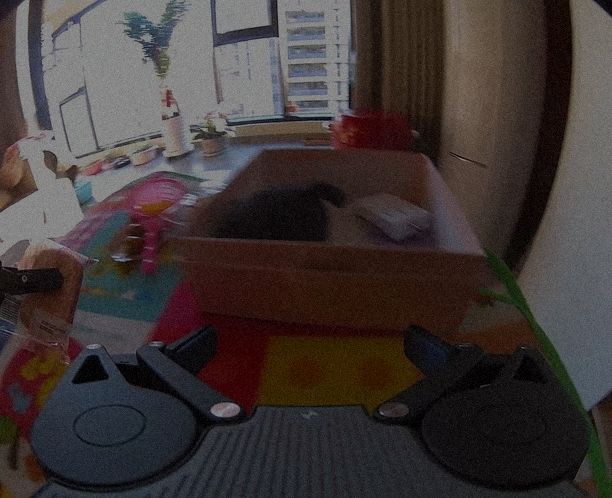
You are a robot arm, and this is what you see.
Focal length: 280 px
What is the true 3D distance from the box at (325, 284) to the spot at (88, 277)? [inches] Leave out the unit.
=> 10.2
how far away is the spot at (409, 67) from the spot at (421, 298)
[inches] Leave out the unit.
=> 37.6
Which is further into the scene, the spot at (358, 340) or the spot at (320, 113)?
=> spot at (320, 113)
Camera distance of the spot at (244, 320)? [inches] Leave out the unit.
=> 7.9
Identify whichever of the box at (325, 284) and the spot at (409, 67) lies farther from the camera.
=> spot at (409, 67)
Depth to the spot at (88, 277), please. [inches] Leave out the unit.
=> 9.5
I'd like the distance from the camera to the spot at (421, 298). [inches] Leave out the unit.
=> 6.5
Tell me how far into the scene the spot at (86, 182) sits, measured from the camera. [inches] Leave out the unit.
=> 73.8
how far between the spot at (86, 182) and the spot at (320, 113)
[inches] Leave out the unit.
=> 91.5
